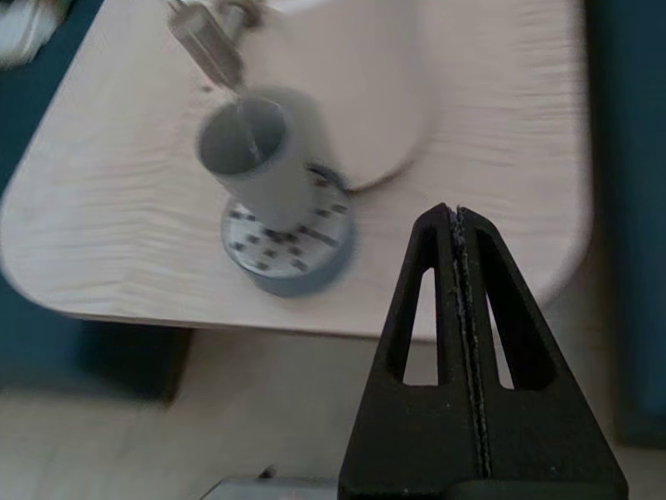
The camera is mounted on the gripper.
[INFO] the point at (597, 113) depth beyond the brushed-steel dispenser tap at (204, 34): 63 cm.
[INFO] the point at (17, 48) depth beyond the round perforated drip tray at (289, 244): 76 cm.
[INFO] the point at (644, 162) depth beyond the point at (186, 27): 51 cm.
[INFO] the point at (195, 382) depth beyond the point at (253, 2): 97 cm.
[INFO] the point at (104, 463) distance from viewpoint: 131 cm.
[INFO] Euclidean distance the round perforated drip tray at (289, 244) to the brushed-steel dispenser tap at (204, 34): 22 cm.
[INFO] straight-line distance the point at (186, 27) to the point at (597, 113): 87 cm.
